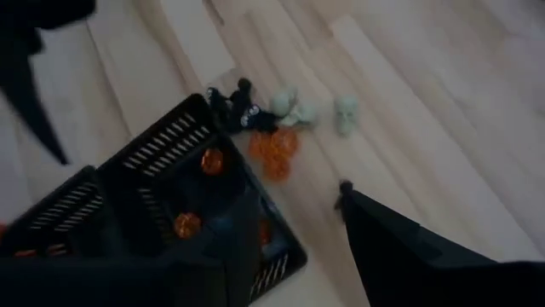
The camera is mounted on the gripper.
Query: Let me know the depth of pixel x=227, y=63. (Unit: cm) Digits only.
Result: 28.7
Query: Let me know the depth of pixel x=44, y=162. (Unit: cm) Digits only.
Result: 30.9
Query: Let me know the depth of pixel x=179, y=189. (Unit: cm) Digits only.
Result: 26.6
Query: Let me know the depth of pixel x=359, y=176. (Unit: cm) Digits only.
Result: 23.3
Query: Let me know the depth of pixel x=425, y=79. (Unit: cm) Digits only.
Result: 23.9
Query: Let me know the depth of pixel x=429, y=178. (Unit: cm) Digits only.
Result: 22.1
